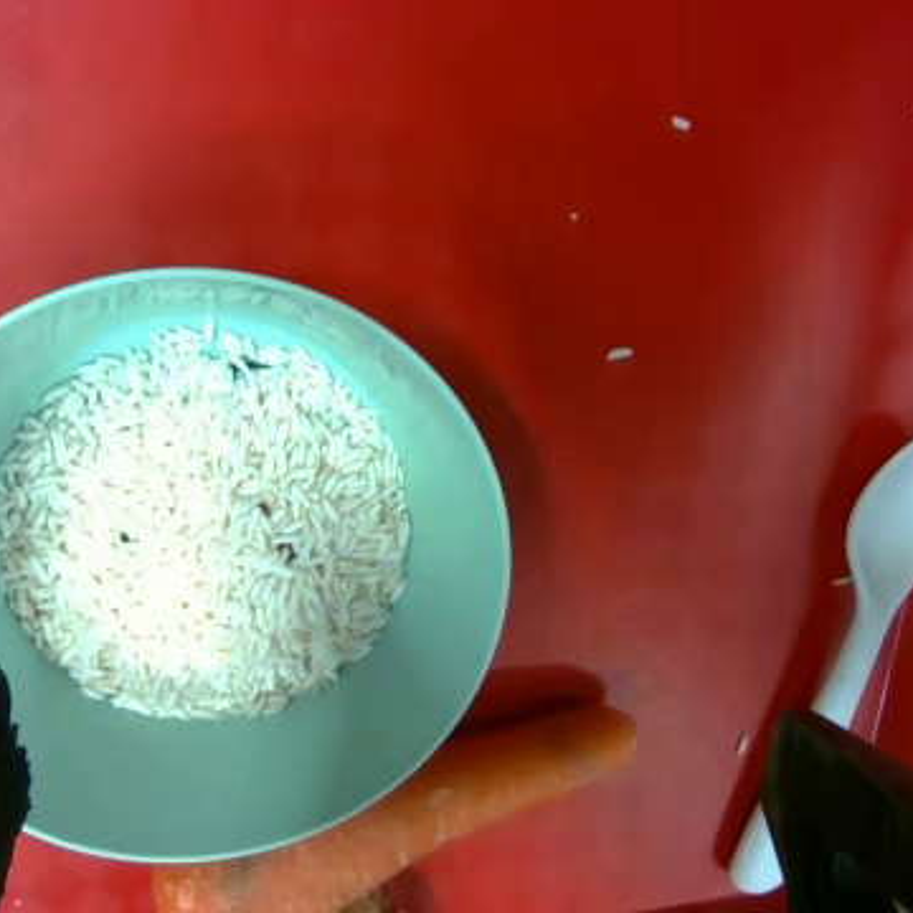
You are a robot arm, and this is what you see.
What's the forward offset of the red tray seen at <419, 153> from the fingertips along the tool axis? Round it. approx. 13 centimeters
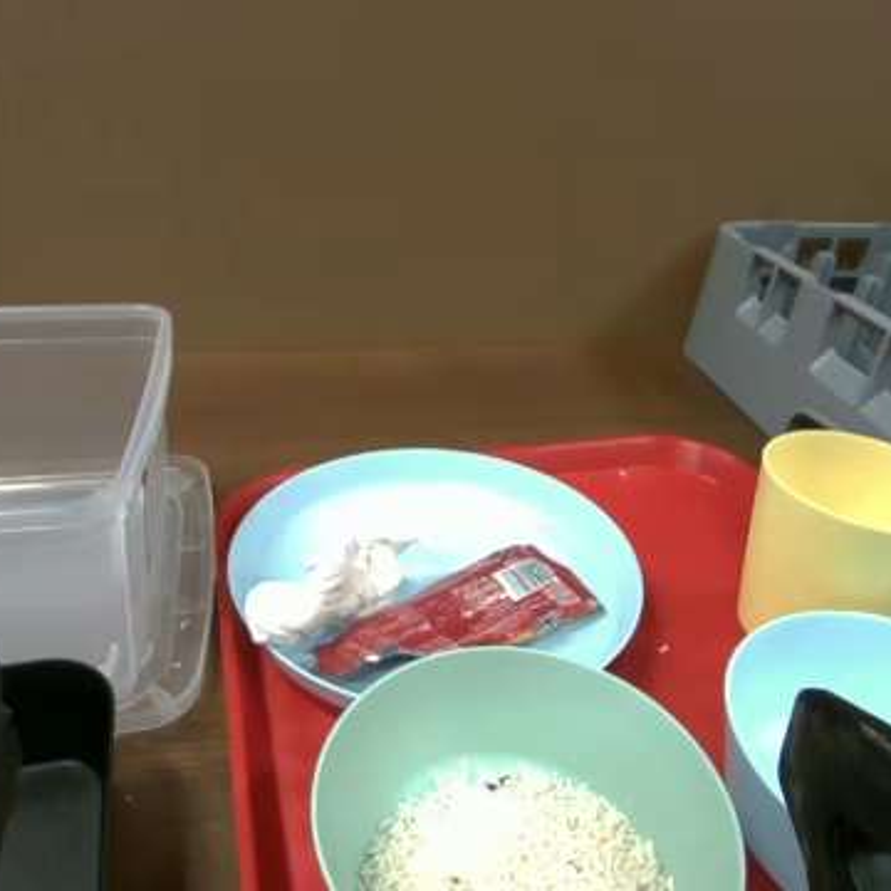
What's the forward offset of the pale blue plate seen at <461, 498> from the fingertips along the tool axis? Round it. approx. 30 centimeters
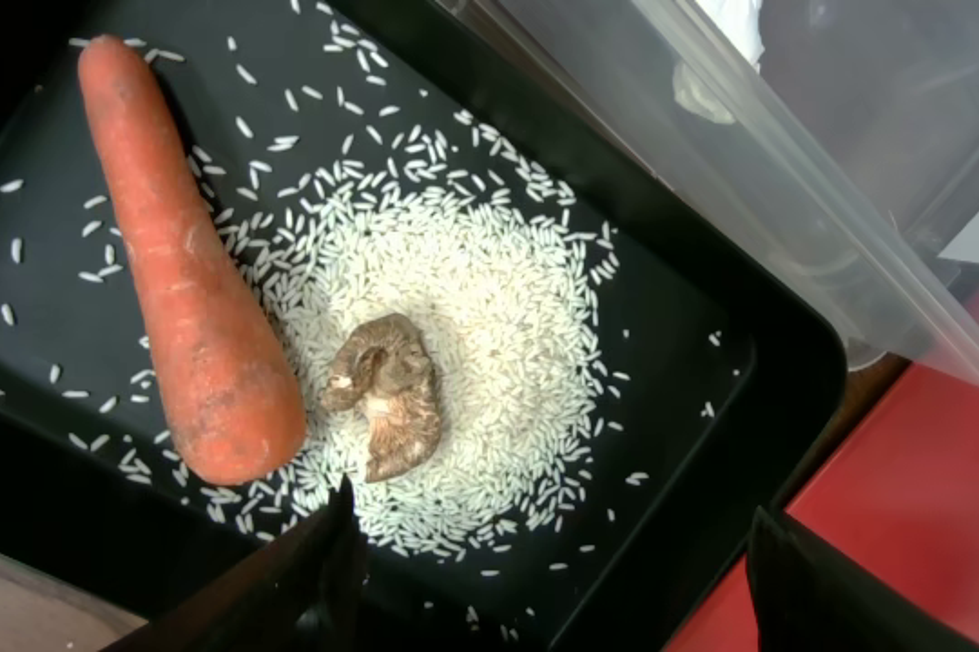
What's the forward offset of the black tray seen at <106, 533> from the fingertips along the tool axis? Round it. approx. 6 centimeters
